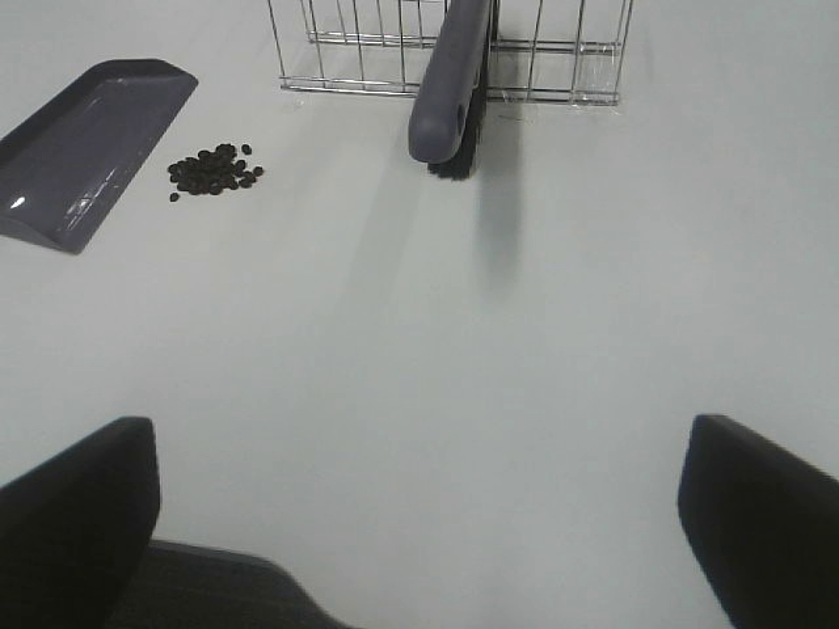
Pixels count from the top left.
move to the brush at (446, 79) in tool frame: Right: 20 mm, up: 53 mm and forward: 266 mm.
